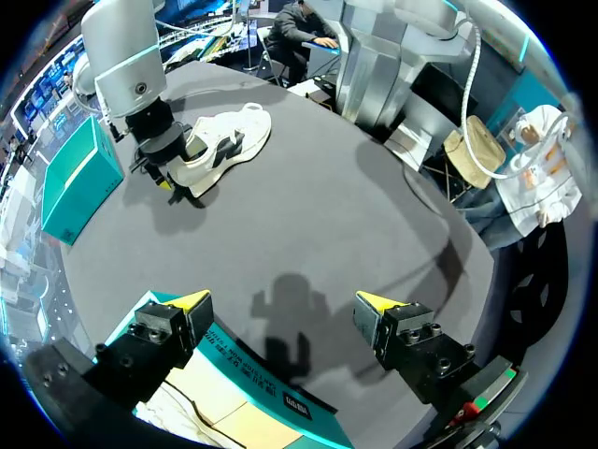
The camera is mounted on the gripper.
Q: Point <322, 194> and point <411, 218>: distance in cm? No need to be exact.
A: 23 cm.
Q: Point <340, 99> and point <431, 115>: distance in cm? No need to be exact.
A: 57 cm.
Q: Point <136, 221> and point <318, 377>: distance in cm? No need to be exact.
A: 52 cm.
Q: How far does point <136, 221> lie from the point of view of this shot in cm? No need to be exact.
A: 37 cm.
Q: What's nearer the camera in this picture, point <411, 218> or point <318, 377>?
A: Point <318, 377>.
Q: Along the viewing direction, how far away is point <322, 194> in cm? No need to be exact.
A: 43 cm.
